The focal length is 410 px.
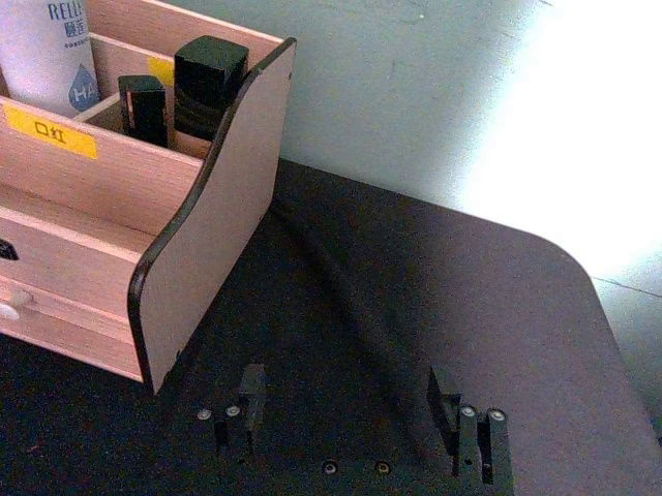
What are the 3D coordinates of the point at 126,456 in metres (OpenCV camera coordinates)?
(-0.099, 0.102, 0.198)

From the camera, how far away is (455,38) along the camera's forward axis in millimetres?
328

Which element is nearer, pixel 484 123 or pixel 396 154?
pixel 484 123

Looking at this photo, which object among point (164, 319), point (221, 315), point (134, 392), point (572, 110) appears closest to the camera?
point (164, 319)

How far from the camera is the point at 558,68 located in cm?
32.9

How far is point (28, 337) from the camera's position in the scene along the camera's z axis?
22.1cm

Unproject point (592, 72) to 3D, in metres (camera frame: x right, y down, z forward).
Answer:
(0.213, -0.142, 0.327)

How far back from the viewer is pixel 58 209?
0.788 feet

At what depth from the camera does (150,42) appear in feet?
0.922

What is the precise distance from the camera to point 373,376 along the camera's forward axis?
0.842 ft

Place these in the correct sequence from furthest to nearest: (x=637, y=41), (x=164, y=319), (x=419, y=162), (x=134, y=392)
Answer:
(x=419, y=162) > (x=637, y=41) > (x=134, y=392) > (x=164, y=319)

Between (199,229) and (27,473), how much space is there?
0.445 feet

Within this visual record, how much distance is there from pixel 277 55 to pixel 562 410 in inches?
11.47

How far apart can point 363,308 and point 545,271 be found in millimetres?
196

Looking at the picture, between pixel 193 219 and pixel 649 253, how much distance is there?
474mm

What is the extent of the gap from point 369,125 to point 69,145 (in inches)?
10.25

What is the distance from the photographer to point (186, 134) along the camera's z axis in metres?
0.217

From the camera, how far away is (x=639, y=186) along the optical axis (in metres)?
0.385

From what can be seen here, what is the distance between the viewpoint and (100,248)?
0.170 m

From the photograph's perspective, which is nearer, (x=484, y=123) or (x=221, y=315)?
(x=221, y=315)

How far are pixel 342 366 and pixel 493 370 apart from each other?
0.357ft

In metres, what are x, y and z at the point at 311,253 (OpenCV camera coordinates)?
(-0.013, 0.004, 0.320)

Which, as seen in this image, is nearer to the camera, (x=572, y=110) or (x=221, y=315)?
(x=221, y=315)
